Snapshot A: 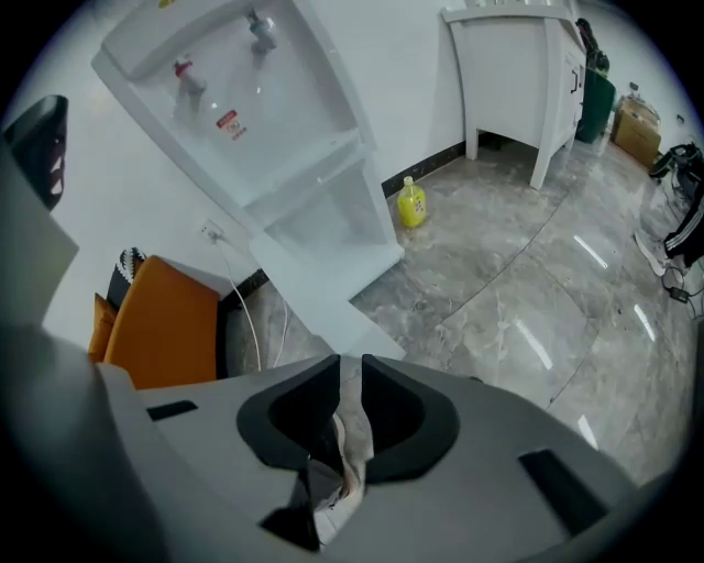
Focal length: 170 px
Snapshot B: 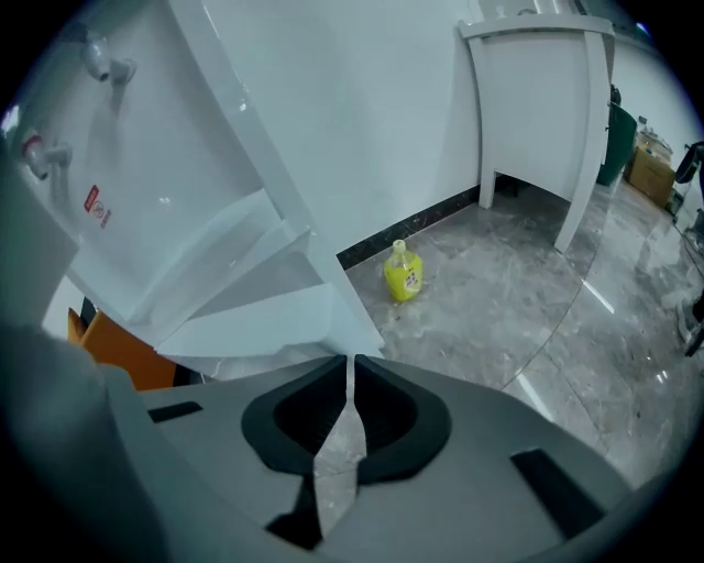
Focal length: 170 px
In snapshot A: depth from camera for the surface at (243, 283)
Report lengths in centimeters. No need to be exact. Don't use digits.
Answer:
seventy-eight centimetres
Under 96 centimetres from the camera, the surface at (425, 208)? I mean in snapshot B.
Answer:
yes
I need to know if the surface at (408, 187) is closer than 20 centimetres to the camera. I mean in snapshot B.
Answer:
no
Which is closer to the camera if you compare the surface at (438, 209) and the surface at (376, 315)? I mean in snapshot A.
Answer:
the surface at (376, 315)
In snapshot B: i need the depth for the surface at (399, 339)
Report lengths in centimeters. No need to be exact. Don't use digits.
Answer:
forty-five centimetres
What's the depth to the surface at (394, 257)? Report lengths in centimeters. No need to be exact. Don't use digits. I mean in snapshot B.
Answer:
forty-two centimetres
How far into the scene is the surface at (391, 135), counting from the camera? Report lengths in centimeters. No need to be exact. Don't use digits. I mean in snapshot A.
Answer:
fifty-seven centimetres
